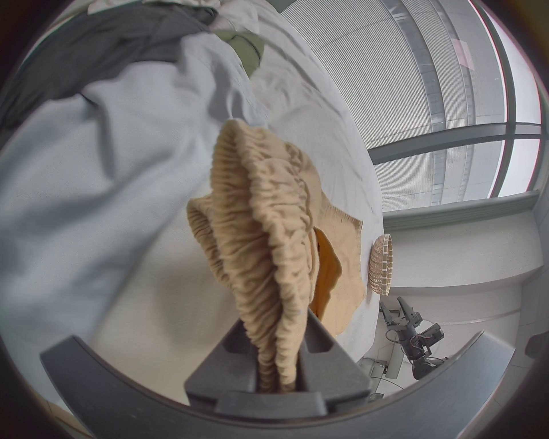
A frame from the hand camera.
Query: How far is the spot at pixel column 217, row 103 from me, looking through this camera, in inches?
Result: around 4.6 inches
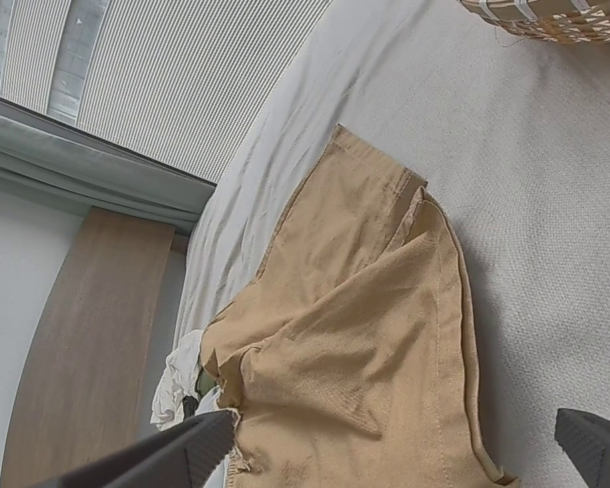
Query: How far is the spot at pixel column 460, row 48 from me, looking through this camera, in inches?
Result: around 11.2 inches
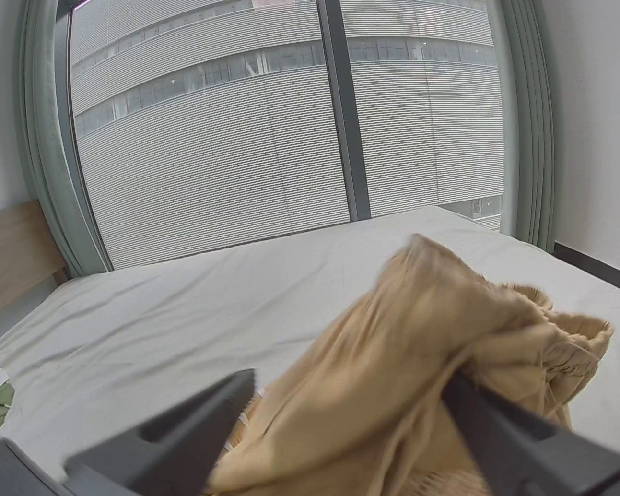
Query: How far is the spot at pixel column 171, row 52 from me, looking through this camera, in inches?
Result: around 36.1 inches
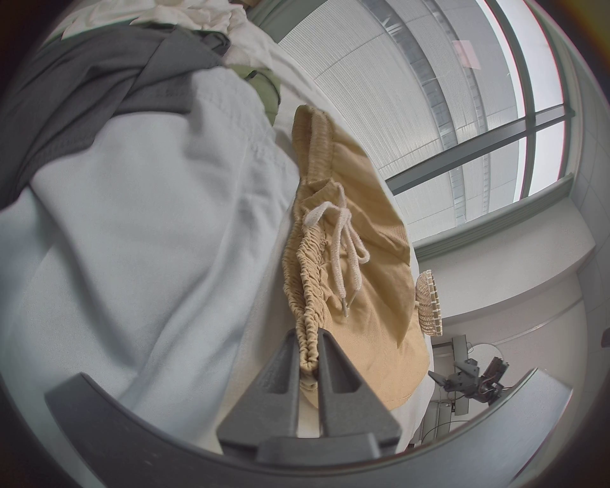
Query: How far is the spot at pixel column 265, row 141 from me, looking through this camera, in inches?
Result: around 5.2 inches
